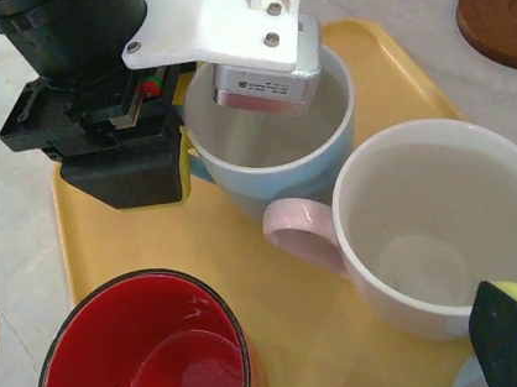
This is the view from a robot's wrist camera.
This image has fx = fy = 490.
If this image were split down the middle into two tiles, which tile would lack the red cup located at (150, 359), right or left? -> right
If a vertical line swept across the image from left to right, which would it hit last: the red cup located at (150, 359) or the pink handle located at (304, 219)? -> the pink handle
